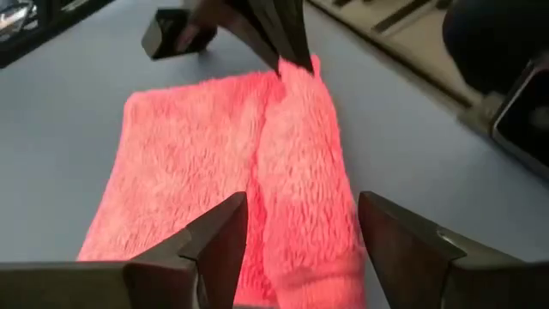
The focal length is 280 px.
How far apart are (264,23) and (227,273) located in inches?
6.11

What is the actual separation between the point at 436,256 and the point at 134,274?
0.198ft

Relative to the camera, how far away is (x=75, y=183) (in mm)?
197

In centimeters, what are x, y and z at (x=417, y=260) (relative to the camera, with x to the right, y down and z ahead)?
(3.5, 2.6, 6.9)

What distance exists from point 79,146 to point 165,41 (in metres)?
0.107

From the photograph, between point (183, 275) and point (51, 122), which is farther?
point (51, 122)

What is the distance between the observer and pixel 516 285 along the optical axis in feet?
0.142

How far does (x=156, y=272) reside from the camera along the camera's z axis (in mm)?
43

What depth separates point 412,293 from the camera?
71 mm

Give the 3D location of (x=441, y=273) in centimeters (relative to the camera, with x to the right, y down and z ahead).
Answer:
(3.6, 2.6, 6.0)

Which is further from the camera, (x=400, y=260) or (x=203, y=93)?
(x=203, y=93)

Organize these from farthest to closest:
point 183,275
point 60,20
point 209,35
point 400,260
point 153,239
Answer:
1. point 60,20
2. point 209,35
3. point 153,239
4. point 400,260
5. point 183,275

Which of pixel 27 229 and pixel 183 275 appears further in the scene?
pixel 27 229

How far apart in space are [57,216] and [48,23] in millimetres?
287

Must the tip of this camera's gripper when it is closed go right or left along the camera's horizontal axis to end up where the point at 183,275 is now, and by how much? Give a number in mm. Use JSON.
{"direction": "left", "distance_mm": 28}

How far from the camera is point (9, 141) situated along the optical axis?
0.253m

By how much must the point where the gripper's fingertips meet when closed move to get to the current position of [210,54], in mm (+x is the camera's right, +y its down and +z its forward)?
(-64, -102, 117)

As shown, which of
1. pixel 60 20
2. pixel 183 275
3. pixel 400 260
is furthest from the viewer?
pixel 60 20

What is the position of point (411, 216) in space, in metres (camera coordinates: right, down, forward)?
(0.040, 0.018, 0.081)

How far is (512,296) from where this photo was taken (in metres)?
0.044

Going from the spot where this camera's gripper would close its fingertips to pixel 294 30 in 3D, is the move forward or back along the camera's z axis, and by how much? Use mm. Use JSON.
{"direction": "forward", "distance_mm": 61}

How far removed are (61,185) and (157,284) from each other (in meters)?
0.210

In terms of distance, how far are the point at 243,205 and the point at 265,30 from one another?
0.435 feet

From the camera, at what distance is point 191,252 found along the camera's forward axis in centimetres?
6.2

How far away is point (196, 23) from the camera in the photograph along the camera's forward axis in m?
0.206

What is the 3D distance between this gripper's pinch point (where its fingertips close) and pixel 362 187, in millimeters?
37

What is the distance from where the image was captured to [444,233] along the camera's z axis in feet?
0.231
